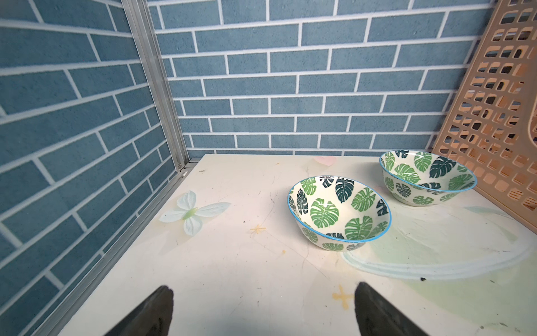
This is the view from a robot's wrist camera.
**Along the gripper's pointing direction, would the leaf bowl at (342,214) lie beyond a 30 cm advance?**
no

**how far sideways is the leaf bowl at (342,214) from the tool tip
Answer in centimetres.**
right 12.1

